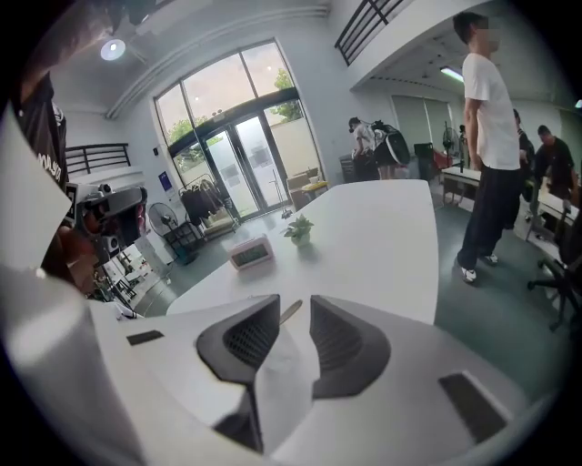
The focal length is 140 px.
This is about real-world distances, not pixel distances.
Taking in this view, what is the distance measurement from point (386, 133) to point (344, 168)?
135.8cm

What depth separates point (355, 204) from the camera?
1.898 feet

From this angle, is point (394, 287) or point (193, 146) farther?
point (193, 146)

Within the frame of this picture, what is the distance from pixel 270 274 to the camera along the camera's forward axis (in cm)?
35.8

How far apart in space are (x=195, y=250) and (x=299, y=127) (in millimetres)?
4072

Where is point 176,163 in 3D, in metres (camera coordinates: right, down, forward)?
(-3.202, -1.805, 2.818)

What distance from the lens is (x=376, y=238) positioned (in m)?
0.332

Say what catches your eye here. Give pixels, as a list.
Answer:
- person (486,136)

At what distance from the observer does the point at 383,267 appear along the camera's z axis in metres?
0.250

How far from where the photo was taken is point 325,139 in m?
2.795

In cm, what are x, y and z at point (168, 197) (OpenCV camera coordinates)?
(-332.8, -87.0, 280.8)

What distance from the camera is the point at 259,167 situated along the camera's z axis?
3.176 metres

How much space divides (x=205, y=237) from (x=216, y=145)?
2.419 meters

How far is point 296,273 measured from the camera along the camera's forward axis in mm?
331

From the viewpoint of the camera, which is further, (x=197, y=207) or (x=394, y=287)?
(x=197, y=207)

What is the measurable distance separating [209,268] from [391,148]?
326.5cm

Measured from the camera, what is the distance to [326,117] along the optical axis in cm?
257.5
